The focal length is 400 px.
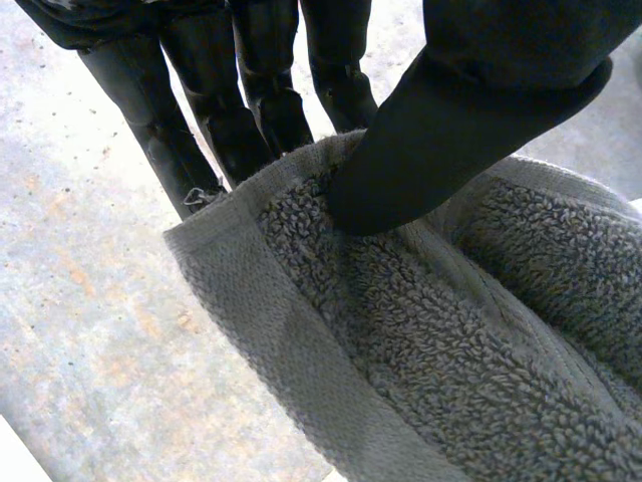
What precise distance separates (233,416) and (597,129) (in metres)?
1.192

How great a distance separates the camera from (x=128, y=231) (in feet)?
2.486

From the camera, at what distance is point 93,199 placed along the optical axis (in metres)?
0.754

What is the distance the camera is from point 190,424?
718mm

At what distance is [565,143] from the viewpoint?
1055mm

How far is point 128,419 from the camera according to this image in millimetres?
696

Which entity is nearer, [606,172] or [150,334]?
[150,334]

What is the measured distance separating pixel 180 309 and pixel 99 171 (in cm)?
31.5

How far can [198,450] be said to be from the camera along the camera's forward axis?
2.338 feet

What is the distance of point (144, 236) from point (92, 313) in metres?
0.168

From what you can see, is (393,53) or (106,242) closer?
(106,242)

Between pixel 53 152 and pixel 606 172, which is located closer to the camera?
pixel 53 152

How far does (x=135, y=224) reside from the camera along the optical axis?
0.763 meters

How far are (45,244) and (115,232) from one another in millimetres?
121

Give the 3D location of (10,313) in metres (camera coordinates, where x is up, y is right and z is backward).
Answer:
(-0.122, -0.547, -0.686)

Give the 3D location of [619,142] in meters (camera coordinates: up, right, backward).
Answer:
(0.289, 0.839, -1.100)

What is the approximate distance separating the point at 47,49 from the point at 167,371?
2.259ft

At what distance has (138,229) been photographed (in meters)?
0.763

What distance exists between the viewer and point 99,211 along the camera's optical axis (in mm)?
752

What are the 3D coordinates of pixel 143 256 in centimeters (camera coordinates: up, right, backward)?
(-2.3, -34.3, -75.5)

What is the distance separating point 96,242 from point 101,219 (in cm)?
4.6
